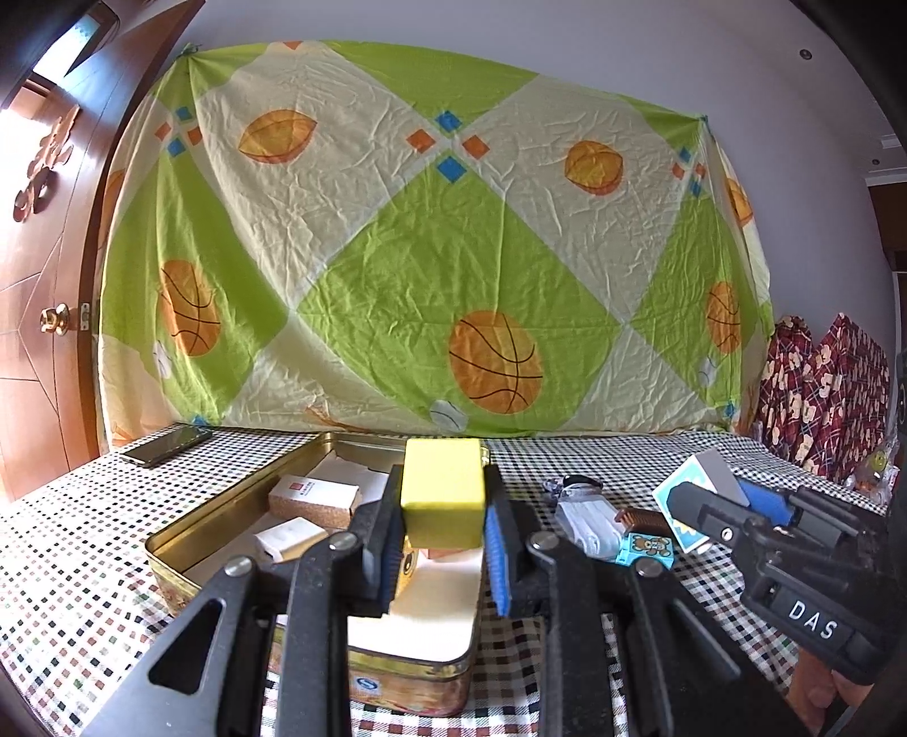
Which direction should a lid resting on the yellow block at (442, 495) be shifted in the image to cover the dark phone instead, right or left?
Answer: Left
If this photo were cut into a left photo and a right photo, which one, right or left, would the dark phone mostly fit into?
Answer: Left
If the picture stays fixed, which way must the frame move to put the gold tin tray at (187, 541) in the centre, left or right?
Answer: Left
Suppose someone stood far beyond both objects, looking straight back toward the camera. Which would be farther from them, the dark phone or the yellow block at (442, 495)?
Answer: The yellow block
